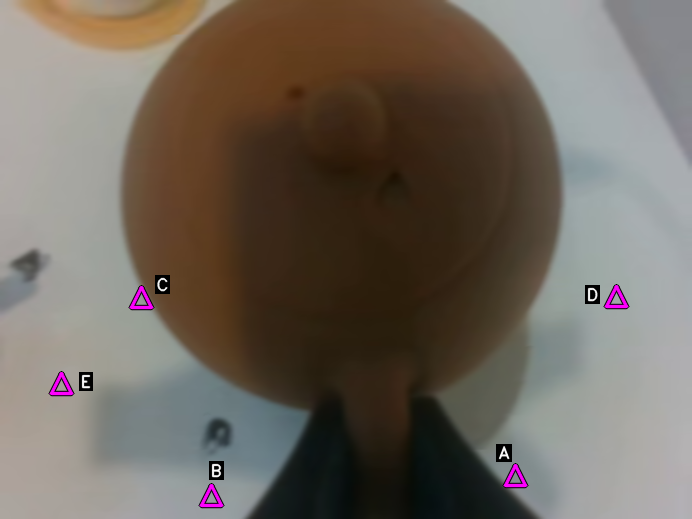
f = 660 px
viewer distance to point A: 27cm
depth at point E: 20cm
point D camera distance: 30cm
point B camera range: 22cm
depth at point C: 22cm
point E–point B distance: 6cm
